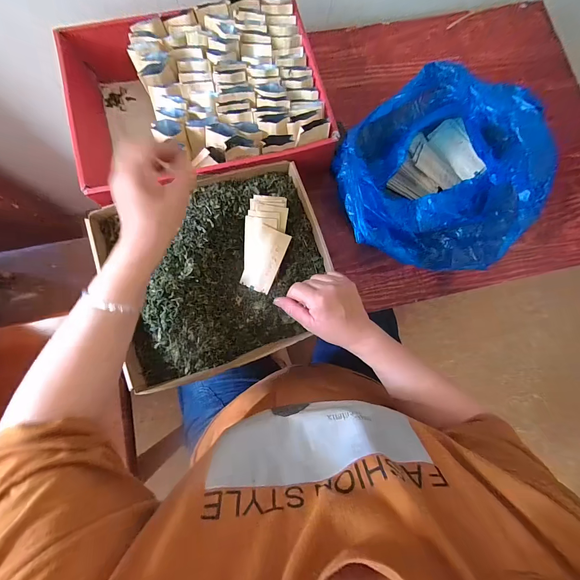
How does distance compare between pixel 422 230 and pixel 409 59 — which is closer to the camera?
pixel 422 230

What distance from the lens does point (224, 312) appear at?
48.0 cm

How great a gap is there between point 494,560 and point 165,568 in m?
0.21

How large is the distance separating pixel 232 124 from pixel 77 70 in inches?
12.05

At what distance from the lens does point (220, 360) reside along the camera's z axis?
0.44 metres

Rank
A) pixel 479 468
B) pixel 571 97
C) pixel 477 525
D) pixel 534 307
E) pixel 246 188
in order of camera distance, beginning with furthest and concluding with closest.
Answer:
1. pixel 534 307
2. pixel 571 97
3. pixel 246 188
4. pixel 479 468
5. pixel 477 525

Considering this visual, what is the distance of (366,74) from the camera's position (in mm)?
606

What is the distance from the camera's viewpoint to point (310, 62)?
1.554ft

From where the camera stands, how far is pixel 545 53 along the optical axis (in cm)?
60.7

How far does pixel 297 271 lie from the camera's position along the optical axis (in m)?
0.48

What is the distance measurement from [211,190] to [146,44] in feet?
0.83

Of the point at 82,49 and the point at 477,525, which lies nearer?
the point at 477,525

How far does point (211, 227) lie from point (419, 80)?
41.7cm

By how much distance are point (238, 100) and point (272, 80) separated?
64 mm

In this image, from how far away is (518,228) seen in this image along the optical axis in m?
0.47

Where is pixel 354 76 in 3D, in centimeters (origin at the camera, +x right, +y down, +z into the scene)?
(13.6, -44.7, 60.5)

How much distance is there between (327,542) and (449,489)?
4.18 inches

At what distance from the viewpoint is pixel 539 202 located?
45.7cm

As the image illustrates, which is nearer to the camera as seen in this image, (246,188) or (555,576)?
(555,576)

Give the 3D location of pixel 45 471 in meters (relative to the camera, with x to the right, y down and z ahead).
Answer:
(-0.195, 0.144, 0.230)

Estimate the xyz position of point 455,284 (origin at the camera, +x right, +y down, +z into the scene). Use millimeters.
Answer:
(297, -9, 518)

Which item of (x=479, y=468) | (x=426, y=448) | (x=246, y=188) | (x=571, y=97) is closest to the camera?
(x=479, y=468)

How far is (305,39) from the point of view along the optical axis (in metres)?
0.48
